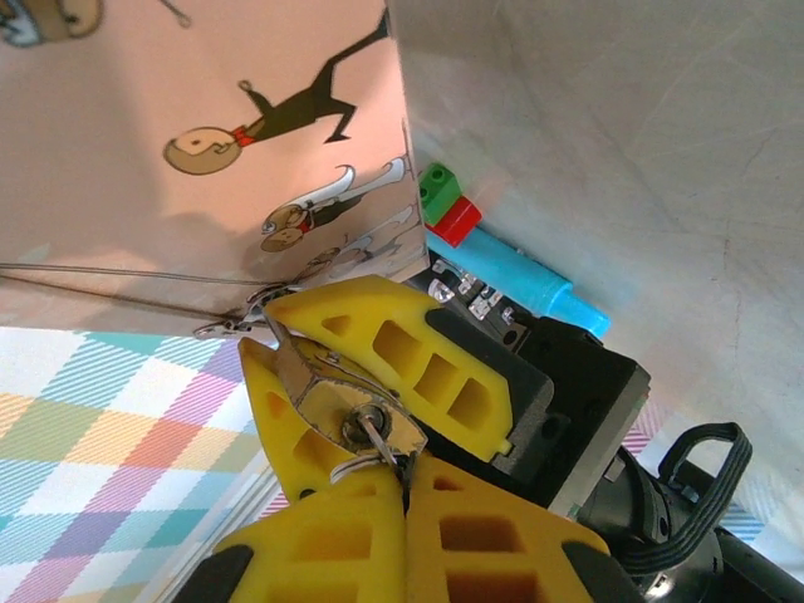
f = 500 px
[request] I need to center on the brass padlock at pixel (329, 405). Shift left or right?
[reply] Looks like left.
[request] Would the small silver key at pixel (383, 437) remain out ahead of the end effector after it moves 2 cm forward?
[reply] No
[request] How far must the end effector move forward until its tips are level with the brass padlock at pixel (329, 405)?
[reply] 7 mm more.
